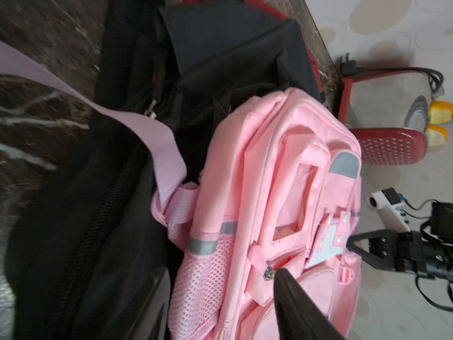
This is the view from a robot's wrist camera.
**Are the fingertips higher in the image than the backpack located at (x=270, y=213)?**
No

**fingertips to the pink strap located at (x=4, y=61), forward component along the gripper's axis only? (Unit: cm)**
Around 8.3 centimeters

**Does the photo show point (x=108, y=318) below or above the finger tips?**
Below

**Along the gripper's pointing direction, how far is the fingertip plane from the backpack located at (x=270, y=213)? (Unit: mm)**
Around 76 millimeters

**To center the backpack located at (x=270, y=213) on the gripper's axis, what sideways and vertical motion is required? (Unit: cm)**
4.5 centimeters right and 2.4 centimeters down

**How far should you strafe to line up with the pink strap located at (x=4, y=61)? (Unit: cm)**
14.6 centimeters left

